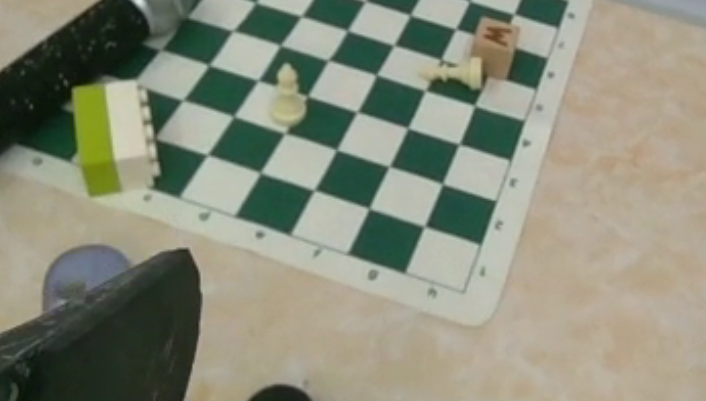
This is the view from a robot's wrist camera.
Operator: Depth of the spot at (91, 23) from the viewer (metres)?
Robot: 0.607
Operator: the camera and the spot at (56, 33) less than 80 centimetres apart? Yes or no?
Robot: Yes.
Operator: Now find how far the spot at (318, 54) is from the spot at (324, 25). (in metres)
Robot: 0.031
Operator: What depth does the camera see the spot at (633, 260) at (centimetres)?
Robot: 55.5
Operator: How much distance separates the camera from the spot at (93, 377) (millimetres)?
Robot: 112
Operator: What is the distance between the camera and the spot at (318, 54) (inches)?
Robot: 25.7
